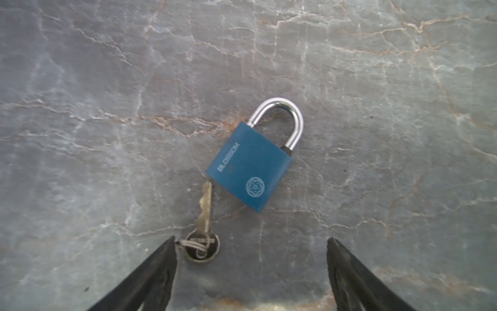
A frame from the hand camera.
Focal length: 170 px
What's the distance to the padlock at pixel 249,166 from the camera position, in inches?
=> 3.8 inches from the camera.
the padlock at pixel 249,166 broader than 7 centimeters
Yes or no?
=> no
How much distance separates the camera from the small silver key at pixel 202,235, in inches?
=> The depth is 4.1 inches.
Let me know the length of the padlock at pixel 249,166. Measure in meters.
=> I'd say 0.062 meters.
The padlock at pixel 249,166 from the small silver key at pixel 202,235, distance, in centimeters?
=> 4.9 centimeters or so.
